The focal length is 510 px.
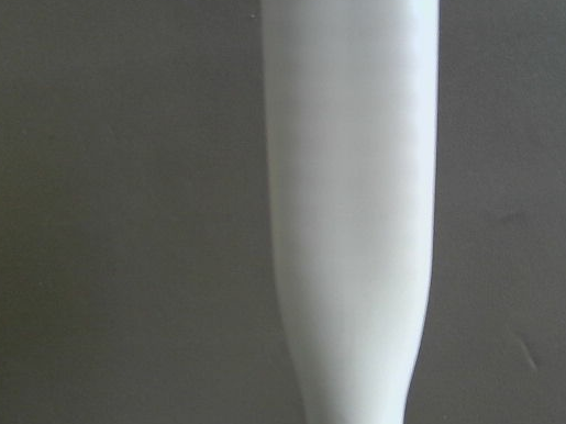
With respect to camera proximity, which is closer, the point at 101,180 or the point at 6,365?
the point at 101,180

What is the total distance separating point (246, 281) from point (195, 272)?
29 millimetres

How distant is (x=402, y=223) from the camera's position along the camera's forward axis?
0.350 feet

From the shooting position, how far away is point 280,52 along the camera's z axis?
10.8 centimetres

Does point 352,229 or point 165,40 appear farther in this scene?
point 165,40

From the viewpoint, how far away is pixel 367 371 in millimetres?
107

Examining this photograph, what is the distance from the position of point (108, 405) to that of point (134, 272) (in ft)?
0.264

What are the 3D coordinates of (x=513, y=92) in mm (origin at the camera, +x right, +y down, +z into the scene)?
(105, -54, 228)

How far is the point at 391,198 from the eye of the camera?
0.344 ft

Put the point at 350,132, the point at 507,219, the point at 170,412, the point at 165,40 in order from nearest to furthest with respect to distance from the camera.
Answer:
the point at 350,132
the point at 507,219
the point at 165,40
the point at 170,412

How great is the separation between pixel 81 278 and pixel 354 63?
233 millimetres

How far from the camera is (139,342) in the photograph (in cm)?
28.4

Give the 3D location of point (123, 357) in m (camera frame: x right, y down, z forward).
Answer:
(-0.089, 0.081, 0.287)

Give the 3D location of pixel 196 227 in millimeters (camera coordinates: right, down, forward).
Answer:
(-45, 8, 269)

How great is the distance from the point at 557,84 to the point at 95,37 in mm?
227

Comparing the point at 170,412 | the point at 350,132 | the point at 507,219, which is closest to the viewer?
the point at 350,132

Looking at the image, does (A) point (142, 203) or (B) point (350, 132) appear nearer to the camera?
(B) point (350, 132)

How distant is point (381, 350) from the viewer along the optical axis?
0.351ft

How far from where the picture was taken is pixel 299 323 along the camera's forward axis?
11.1 cm

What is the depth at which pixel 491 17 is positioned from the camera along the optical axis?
0.741 ft

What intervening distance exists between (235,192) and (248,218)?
0.048 feet

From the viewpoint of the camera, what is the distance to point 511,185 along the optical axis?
0.233 meters

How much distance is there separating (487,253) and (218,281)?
13.6 centimetres
